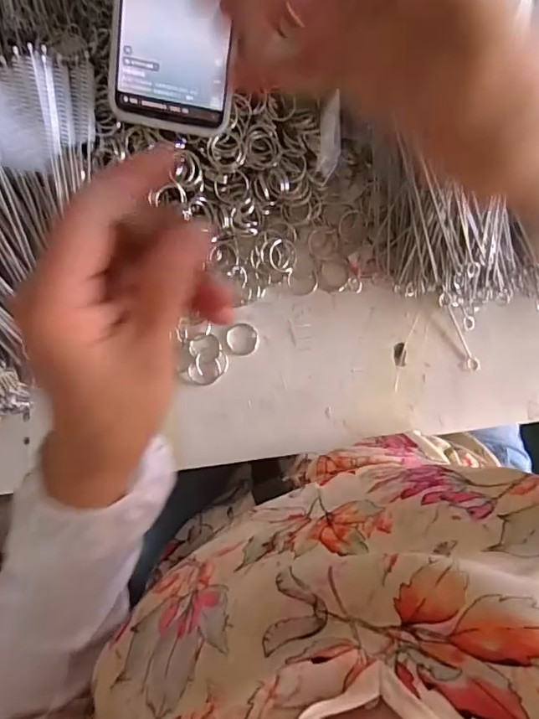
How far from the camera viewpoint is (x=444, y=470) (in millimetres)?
259

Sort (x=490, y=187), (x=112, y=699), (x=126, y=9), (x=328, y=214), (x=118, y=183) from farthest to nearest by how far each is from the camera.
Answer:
(x=328, y=214), (x=126, y=9), (x=112, y=699), (x=118, y=183), (x=490, y=187)

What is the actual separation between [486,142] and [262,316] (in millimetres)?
258

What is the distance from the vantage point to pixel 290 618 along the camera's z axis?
21.2 cm

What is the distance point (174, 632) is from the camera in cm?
23.5

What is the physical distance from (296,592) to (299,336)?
216 mm

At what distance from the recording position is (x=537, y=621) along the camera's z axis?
0.543 ft

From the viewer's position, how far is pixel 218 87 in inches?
13.37

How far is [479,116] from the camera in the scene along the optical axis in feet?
0.466

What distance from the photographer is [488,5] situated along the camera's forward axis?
0.132m

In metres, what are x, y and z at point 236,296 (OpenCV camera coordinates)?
(-0.026, -0.049, 0.392)

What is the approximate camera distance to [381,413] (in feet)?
1.295

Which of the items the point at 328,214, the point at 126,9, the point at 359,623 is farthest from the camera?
the point at 328,214

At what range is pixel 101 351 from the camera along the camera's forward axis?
18.7 cm

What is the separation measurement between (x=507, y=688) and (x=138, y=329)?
174 mm

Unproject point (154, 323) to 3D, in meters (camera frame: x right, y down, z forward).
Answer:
(-0.044, -0.014, 0.193)

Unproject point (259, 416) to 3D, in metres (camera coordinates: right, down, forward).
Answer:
(-0.008, 0.043, 0.386)

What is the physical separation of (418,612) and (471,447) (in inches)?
10.15

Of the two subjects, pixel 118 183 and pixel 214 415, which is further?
pixel 214 415

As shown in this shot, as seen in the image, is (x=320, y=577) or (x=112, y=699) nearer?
(x=320, y=577)

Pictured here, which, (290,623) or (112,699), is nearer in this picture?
(290,623)

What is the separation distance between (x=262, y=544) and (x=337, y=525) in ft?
0.132

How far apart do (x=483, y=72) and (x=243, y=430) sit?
0.951 ft
